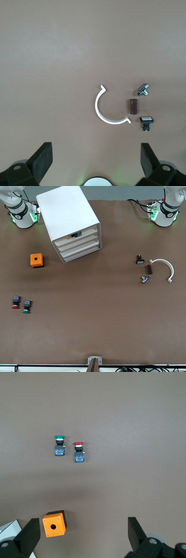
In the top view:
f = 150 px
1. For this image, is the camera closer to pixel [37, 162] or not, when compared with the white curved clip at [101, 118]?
Yes
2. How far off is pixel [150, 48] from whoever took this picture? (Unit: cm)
Around 57.3 cm
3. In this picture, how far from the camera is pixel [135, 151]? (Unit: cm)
Around 66.5 cm
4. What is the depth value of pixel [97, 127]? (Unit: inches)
Around 25.9 in
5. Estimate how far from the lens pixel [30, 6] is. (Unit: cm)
Around 58.5 cm
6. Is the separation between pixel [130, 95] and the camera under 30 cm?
No
